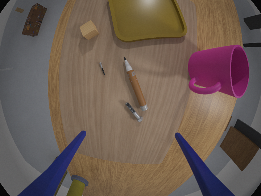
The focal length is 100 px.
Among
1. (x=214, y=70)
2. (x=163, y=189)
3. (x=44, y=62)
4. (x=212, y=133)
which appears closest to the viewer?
(x=214, y=70)

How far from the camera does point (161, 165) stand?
26.0 cm

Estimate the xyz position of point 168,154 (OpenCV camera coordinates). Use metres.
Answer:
(0.115, 0.170, 0.244)

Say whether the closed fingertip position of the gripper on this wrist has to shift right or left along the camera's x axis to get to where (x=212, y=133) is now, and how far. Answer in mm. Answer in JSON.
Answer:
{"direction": "right", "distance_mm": 279}

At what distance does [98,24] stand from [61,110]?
0.221 meters

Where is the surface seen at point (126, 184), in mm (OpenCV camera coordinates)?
(-17, 375, 301)

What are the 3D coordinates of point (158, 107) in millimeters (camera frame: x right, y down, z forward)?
(60, 21, 201)

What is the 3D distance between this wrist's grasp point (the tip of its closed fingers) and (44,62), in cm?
157.8

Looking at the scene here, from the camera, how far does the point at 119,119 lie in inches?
8.22

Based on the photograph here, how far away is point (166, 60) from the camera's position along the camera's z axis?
175mm

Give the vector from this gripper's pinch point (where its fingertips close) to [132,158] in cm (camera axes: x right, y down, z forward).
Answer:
(0.7, 13.8, 15.3)

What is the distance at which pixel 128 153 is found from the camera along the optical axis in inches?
9.37

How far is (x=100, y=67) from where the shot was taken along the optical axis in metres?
0.179

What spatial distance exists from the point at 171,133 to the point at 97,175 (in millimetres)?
329

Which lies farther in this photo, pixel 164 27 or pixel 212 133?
pixel 212 133

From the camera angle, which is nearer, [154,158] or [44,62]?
[154,158]

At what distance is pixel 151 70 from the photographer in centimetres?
18.1

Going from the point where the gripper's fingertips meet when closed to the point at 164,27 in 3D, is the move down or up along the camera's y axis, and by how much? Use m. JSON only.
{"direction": "up", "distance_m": 0.181}

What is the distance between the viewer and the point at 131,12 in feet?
0.472

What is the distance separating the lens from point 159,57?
0.173 meters

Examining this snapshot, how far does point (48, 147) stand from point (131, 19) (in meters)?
2.494

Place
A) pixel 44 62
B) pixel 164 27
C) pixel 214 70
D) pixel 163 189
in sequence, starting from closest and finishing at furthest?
1. pixel 214 70
2. pixel 164 27
3. pixel 163 189
4. pixel 44 62

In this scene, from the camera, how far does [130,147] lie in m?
0.232

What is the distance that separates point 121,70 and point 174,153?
11.07 inches

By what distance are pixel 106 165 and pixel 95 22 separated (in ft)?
1.304

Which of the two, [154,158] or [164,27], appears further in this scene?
[154,158]

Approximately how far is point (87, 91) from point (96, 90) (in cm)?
2.1
